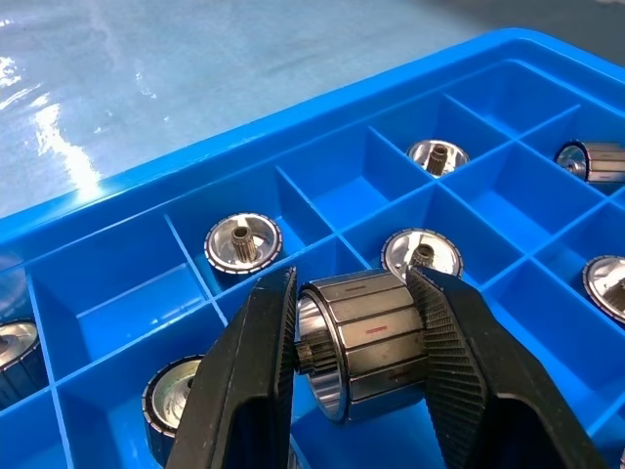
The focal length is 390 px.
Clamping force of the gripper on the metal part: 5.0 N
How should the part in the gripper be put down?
Lower it gently into an empty compartment.
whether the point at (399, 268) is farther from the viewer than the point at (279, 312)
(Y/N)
Y
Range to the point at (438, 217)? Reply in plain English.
The camera sees the point at (438, 217) at a depth of 6.9 in.
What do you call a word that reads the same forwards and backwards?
It is called a palindrome.
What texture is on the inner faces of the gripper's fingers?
Parallel ridges
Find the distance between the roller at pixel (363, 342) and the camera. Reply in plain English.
The depth of the roller at pixel (363, 342) is 3.1 in.
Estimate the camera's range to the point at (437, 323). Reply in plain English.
Measured from the camera, the point at (437, 323) is 3.1 in away.
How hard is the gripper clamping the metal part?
The gripper is clamping it with a force of 5.0 N.
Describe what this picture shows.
A black two-fingered gripper holds a metal cylindrical part with a toothed shaft above a blue divided tray containing more parts like it.
